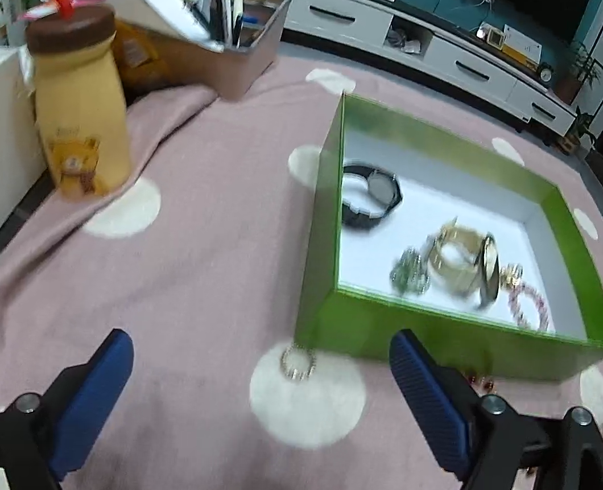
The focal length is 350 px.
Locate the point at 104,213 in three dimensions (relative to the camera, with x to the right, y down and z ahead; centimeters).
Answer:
(-14.5, -2.3, 23.0)

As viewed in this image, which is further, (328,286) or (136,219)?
(136,219)

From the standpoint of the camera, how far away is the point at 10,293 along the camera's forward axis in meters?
0.17

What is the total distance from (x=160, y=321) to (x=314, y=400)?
0.10 m

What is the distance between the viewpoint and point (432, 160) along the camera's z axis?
12.91 inches

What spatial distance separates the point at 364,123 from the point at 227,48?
0.16 m

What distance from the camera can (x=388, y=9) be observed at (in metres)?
1.43

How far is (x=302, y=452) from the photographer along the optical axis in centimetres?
17.4

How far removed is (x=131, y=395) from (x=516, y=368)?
0.26 m

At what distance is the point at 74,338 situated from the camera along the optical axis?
0.17 m

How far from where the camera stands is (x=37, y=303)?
17.5 centimetres

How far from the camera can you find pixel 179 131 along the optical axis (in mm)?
309

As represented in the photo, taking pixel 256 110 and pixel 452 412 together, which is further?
pixel 256 110

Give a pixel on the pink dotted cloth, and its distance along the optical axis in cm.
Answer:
(175, 285), 21.5 cm

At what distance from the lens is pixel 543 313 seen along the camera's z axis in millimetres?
288

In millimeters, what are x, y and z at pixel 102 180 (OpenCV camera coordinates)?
(-148, -48, 228)

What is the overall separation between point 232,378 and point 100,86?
0.20 m

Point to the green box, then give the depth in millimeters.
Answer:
(431,325), 175 millimeters

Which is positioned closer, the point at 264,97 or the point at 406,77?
the point at 264,97
